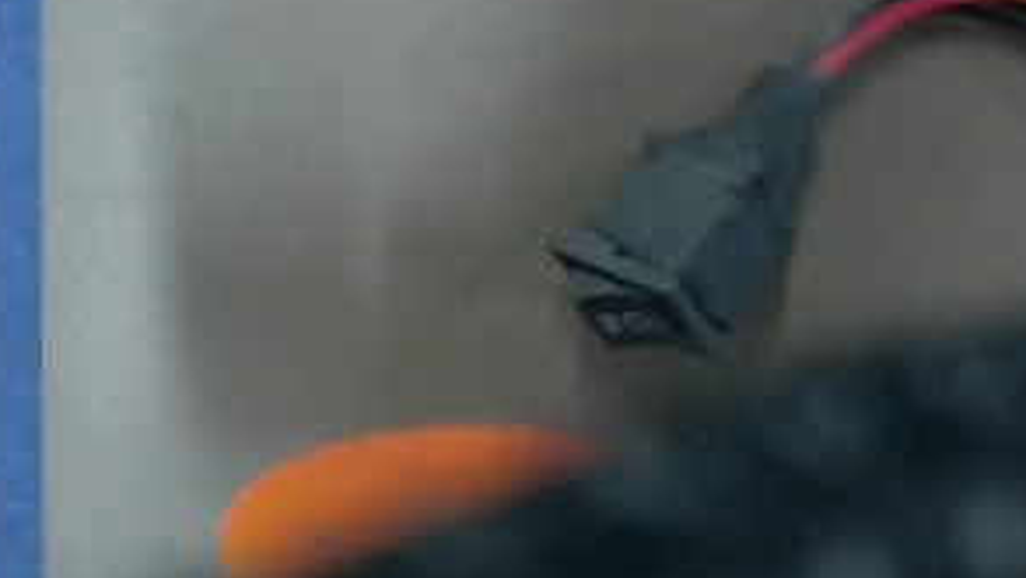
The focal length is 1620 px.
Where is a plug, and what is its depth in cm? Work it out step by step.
Pixel: (681, 253)
Opposite edges: (602, 337), (827, 87)
Span in pixels = sqrt((827 - 602)^2 + (337 - 87)^2) = 336 px
Actual span: about 4.1 cm
Distance from the camera = focal length * actual span / span in pixels = 1620 * 4.1 / 336 = 19.8 cm
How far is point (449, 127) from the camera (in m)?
0.208
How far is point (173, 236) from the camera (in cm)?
21.1
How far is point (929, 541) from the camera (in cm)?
17.7
